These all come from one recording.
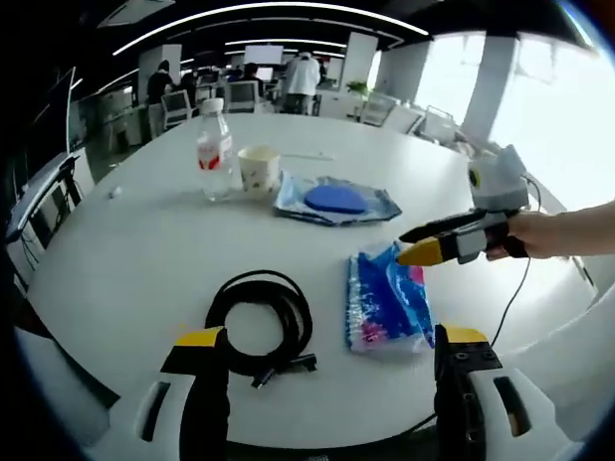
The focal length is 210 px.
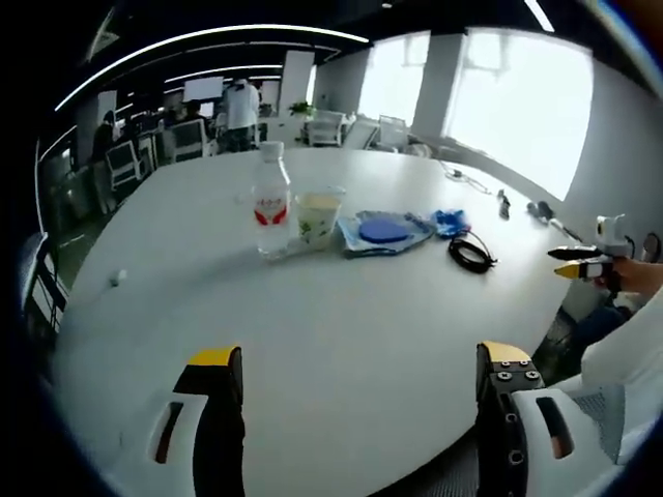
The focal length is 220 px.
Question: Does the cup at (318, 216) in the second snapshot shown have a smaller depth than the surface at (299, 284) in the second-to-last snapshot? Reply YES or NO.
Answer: NO

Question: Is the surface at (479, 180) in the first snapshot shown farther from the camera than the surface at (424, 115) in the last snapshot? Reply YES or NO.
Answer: NO

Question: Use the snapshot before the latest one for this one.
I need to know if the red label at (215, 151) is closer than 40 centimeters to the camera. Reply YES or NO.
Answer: YES

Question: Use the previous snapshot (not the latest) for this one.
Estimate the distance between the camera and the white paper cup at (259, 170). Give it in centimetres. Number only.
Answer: 31.5

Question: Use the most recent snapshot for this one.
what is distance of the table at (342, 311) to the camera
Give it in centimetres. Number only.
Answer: 28.0

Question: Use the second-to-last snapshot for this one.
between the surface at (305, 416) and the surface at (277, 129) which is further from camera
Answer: surface at (277, 129)

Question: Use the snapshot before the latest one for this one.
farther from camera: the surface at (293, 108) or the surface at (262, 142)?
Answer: surface at (293, 108)

